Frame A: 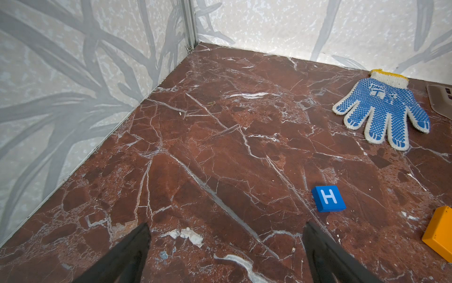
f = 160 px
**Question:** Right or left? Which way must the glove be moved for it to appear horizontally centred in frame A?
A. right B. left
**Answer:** B

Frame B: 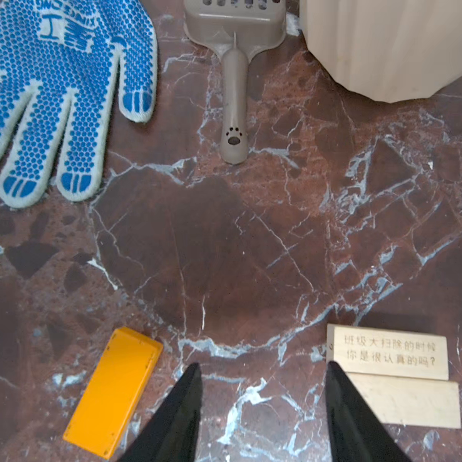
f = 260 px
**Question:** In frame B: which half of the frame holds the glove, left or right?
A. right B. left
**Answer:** B

